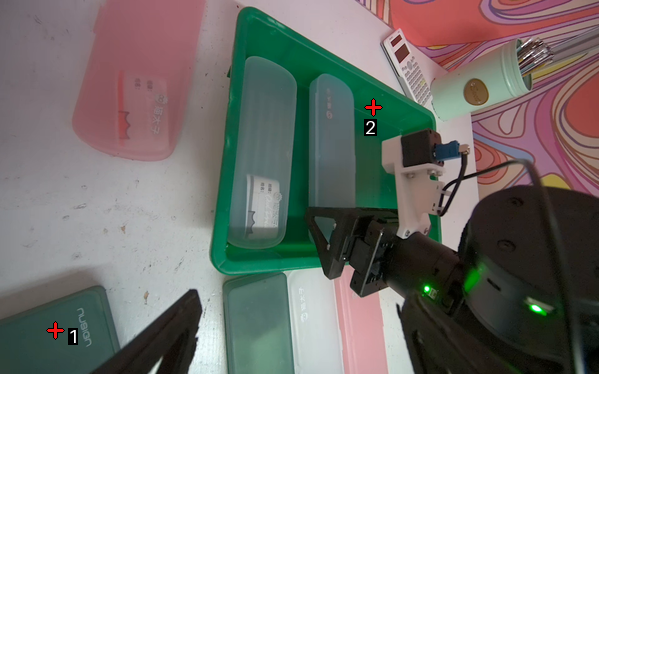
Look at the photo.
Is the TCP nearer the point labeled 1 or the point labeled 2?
The point labeled 1
